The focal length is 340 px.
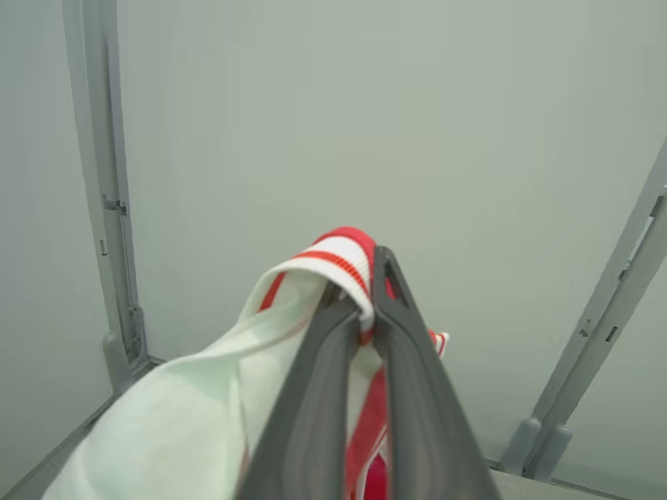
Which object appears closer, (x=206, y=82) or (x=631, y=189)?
(x=631, y=189)

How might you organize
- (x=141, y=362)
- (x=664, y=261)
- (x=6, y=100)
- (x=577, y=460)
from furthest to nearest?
1. (x=141, y=362)
2. (x=577, y=460)
3. (x=664, y=261)
4. (x=6, y=100)

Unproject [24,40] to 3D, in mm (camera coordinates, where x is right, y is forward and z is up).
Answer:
(-428, 461, 290)

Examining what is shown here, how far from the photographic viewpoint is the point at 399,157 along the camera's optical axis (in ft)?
1.89

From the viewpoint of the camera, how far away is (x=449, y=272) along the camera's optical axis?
627mm

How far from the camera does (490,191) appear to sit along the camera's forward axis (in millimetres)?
555

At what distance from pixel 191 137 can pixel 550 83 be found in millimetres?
629

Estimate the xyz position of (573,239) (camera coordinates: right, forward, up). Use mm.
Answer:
(408, 546, 18)

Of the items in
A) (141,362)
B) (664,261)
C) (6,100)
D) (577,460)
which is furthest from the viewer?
(141,362)

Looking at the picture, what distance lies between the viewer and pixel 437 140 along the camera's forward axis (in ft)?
1.80

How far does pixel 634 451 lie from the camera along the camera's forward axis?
0.66m

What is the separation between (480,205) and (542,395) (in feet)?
1.41

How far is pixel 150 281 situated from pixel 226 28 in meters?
0.58

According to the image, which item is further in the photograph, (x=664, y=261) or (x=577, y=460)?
(x=577, y=460)

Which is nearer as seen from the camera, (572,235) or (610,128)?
(610,128)

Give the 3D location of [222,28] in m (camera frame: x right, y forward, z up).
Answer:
(-0.189, 0.571, 0.378)

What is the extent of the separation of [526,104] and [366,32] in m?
0.27

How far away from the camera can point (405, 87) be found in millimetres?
531

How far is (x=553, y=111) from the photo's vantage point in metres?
0.49

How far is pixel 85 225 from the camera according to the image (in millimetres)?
637

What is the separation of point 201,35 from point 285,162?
0.26 m

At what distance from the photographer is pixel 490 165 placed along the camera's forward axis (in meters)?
0.54

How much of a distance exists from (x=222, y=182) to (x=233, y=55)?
23.0 cm
